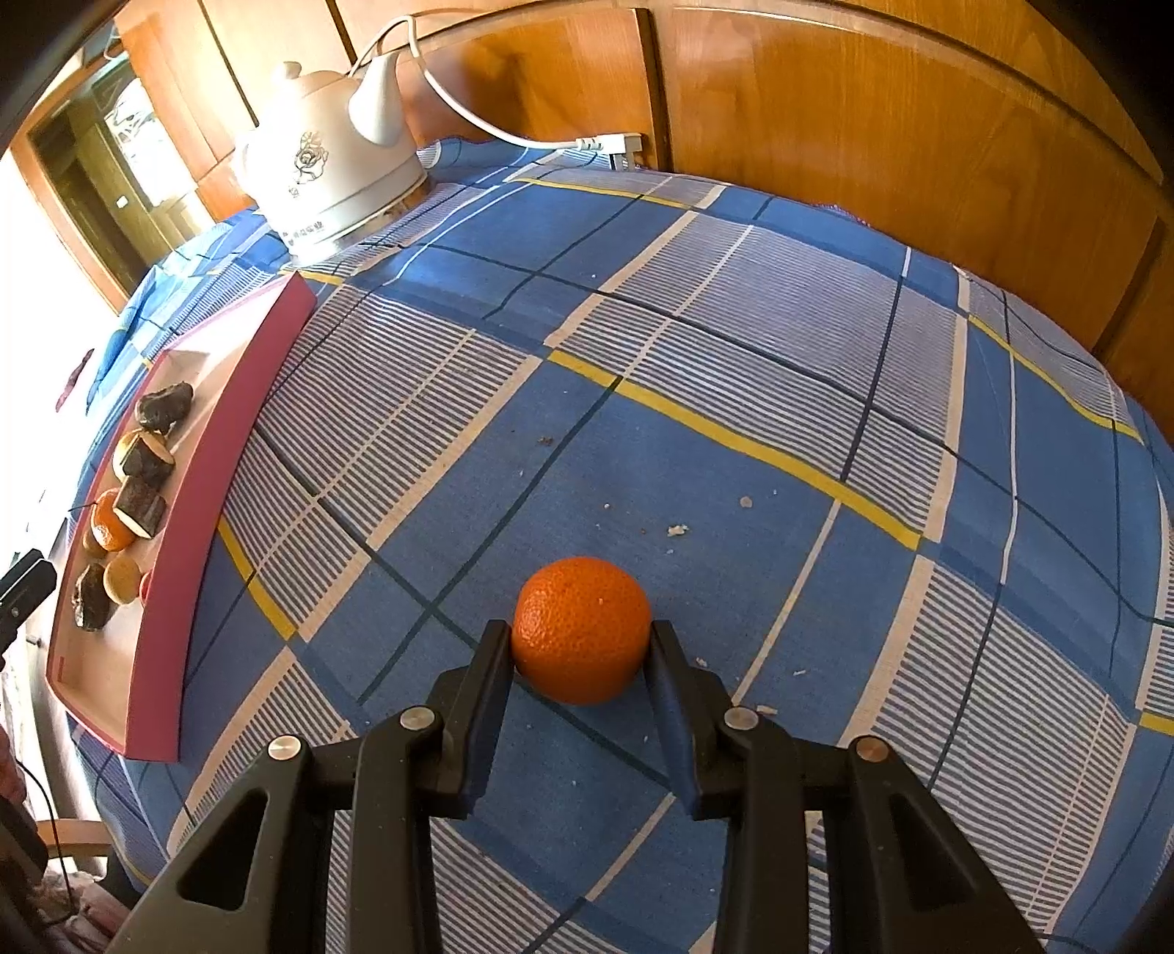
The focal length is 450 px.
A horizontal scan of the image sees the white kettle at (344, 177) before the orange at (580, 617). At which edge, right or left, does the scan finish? Right
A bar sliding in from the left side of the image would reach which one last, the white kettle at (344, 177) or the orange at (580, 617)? The orange
